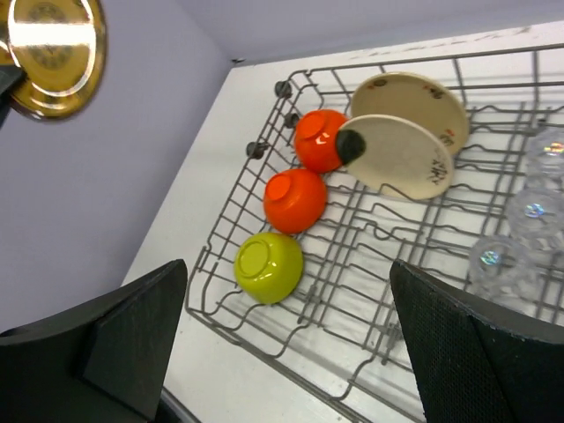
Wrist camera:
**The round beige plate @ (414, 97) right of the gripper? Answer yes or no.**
yes

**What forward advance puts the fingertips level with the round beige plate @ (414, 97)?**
29.8 cm

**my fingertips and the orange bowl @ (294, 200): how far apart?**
37.3 cm

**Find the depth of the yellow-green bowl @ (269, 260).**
49.4 cm

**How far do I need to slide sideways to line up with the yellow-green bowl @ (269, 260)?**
left: 2.7 cm

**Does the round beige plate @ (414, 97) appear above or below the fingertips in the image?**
above

